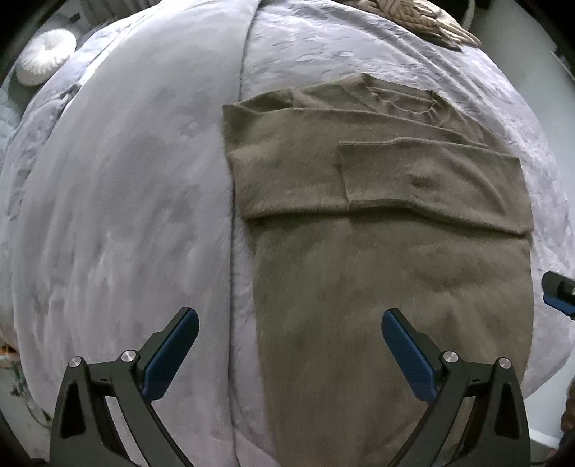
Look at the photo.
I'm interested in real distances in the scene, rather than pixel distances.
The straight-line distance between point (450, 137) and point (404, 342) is 31 cm.
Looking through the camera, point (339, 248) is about 21 cm away.
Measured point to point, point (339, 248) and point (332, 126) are 14 cm apart.
